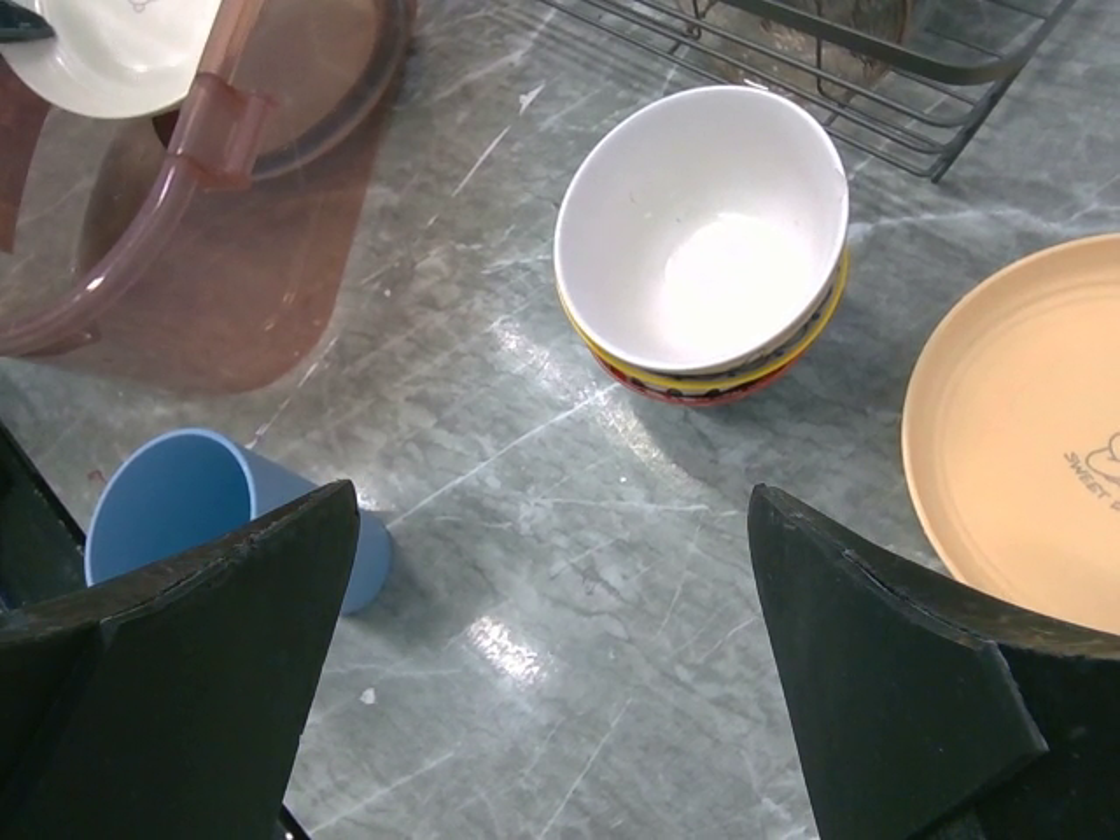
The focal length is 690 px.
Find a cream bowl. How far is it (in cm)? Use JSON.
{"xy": [702, 226], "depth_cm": 31.6}
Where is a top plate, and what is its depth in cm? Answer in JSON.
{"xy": [1012, 398], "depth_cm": 31.7}
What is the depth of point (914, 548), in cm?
31.8
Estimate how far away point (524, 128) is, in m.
0.45
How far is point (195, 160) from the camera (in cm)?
30.2
